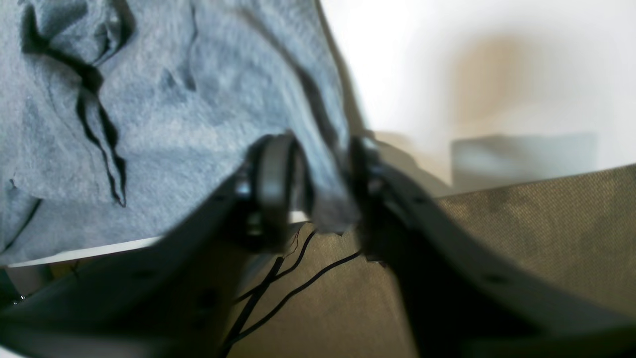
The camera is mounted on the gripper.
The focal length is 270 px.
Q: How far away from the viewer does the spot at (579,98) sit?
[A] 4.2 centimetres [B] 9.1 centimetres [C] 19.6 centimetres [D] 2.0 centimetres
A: [B] 9.1 centimetres
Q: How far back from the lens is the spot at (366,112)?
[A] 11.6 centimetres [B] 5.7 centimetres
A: [A] 11.6 centimetres
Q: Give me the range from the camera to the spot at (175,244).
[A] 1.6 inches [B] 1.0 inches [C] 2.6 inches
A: [C] 2.6 inches
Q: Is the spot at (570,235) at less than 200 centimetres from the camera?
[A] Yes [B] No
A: [A] Yes
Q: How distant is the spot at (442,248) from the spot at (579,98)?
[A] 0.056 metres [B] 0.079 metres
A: [B] 0.079 metres
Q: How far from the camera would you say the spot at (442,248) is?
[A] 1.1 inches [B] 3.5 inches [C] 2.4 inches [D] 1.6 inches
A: [C] 2.4 inches
